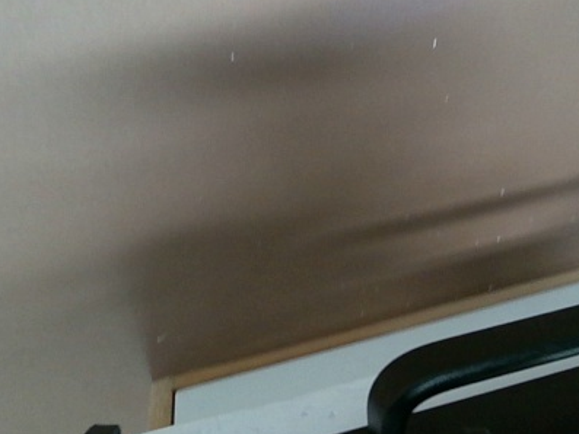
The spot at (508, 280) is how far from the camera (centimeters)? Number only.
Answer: 33
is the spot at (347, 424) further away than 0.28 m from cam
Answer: no
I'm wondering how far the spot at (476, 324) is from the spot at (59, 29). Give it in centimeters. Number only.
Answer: 25
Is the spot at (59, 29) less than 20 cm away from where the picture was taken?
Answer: no
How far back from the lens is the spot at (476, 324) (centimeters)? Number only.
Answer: 31
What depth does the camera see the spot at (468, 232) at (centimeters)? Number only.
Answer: 31
